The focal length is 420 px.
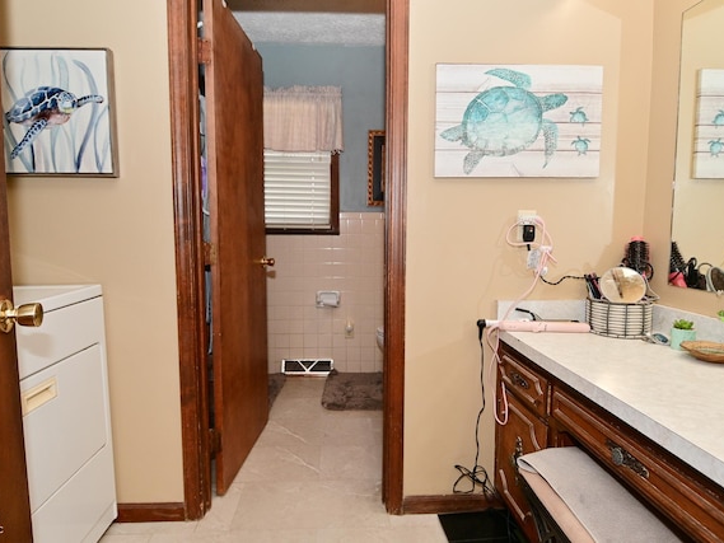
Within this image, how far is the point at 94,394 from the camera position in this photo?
1523 mm

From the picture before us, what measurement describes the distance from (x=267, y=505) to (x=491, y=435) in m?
1.01

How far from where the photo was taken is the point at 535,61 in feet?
5.42

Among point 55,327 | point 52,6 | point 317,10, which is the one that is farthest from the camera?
point 317,10

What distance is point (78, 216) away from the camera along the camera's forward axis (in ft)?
5.26

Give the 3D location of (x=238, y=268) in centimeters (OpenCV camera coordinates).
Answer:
(-59, -1, 200)

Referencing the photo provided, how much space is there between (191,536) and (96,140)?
157 centimetres

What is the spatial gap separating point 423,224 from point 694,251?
3.14 feet

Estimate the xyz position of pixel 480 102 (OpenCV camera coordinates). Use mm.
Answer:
(460, -660, 1641)

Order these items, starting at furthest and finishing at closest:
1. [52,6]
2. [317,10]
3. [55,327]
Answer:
1. [317,10]
2. [52,6]
3. [55,327]

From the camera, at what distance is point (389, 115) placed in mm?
1647

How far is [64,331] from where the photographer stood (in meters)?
1.35

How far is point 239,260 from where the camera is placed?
202 cm

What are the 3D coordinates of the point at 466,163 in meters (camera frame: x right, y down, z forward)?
(0.41, -0.43, 1.66)

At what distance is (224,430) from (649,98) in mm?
2251

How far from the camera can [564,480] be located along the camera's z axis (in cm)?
105

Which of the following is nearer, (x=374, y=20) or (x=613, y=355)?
(x=613, y=355)

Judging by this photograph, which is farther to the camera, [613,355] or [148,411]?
[148,411]

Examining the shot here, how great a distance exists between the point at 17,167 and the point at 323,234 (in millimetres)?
2107

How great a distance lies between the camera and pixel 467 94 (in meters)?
1.64

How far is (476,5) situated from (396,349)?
1.38 metres

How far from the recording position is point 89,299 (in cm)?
151

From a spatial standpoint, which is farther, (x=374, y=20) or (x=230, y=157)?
(x=374, y=20)
